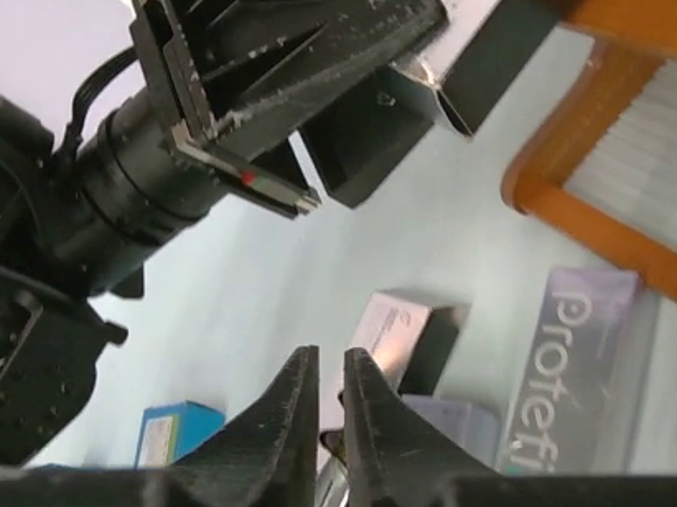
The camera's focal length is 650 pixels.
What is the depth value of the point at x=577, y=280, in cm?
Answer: Approximately 31.7 cm
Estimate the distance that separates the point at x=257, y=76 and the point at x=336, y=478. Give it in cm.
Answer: Approximately 22.2 cm
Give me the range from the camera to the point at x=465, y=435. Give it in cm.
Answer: Approximately 31.6 cm
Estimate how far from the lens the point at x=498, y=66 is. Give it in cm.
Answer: Approximately 21.2 cm
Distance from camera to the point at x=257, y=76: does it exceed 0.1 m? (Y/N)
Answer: Y
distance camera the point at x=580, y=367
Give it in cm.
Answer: Approximately 29.6 cm
